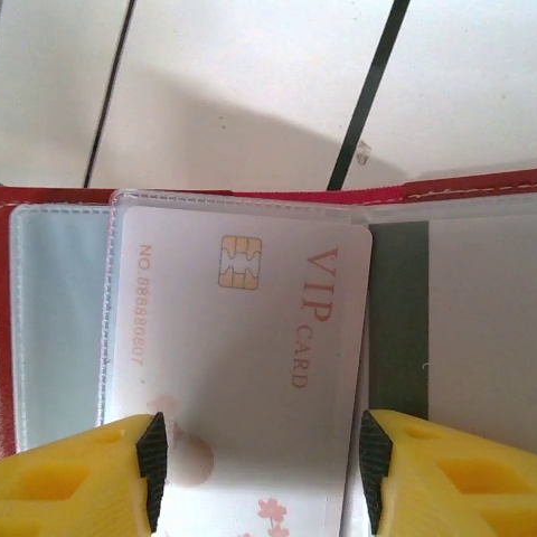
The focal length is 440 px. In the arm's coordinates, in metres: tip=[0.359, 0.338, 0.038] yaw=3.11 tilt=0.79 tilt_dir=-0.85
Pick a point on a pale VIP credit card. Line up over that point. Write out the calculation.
Pale VIP credit card: pixel (232, 369)
Where the gripper would land: (267, 434)
Offset right in the picture ≈ -0.005 m
Offset up in the picture ≈ 0.014 m
Picture right, in the arm's axes = (cos(yaw), sin(yaw)) = (cos(3.11), sin(3.11)) = (-1.000, 0.032)
Picture up, in the arm's axes = (-sin(yaw), cos(yaw)) = (-0.032, -1.000)
Move = offset right × picture right + offset up × picture up = -0.005 × (-1.000, 0.032) + 0.014 × (-0.032, -1.000) = (0.005, -0.014) m
Target = tip + move = (0.359, 0.338) + (0.005, -0.014) = (0.364, 0.324) m
Length of the move = √(0.005² + (-0.014)²) = 0.015 m
Lined up before the move (within 0.02 m)? 0.015 < 0.02, so yes
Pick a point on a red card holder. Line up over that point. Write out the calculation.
Red card holder: pixel (41, 198)
Where the gripper would land: (267, 434)
Offset right in the picture ≈ -0.040 m
Offset up in the picture ≈ 0.052 m
Picture right, in the arm's axes = (cos(yaw), sin(yaw)) = (cos(3.11), sin(3.11)) = (-1.000, 0.032)
Picture up, in the arm's axes = (-sin(yaw), cos(yaw)) = (-0.032, -1.000)
Move = offset right × picture right + offset up × picture up = -0.040 × (-1.000, 0.032) + 0.052 × (-0.032, -1.000) = (0.038, -0.053) m
Target = tip + move = (0.359, 0.338) + (0.038, -0.053) = (0.397, 0.285) m
Length of the move = √(0.038² + (-0.053)²) = 0.065 m
Lined up before the move (within 0.02 m)? 0.065 ≥ 0.02, so no
